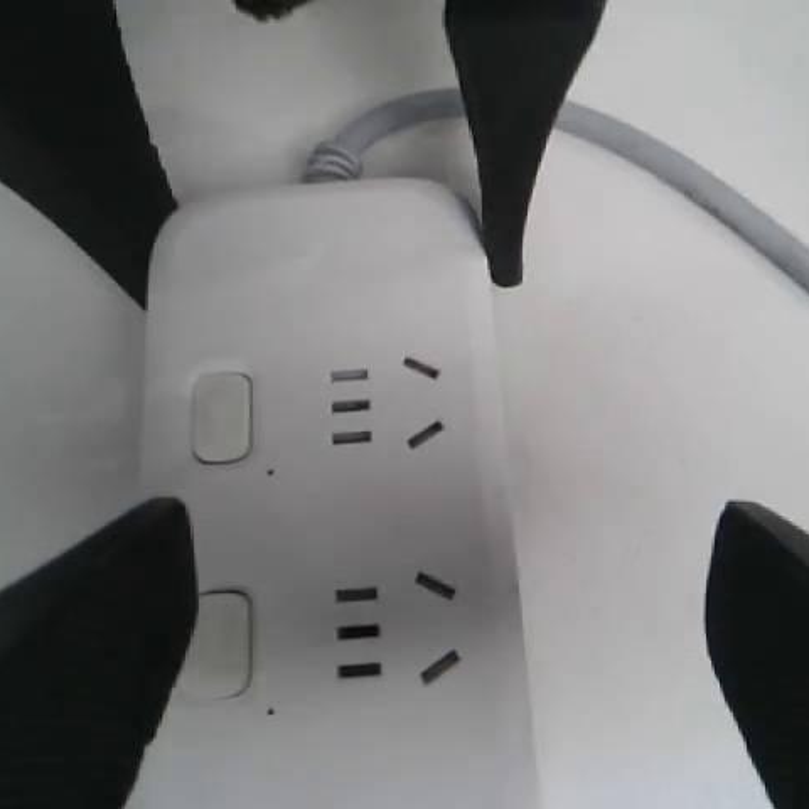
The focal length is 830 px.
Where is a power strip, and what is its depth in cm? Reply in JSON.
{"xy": [341, 508], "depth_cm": 15.3}
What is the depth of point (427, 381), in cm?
16.0
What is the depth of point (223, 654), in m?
0.15
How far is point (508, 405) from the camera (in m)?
0.18
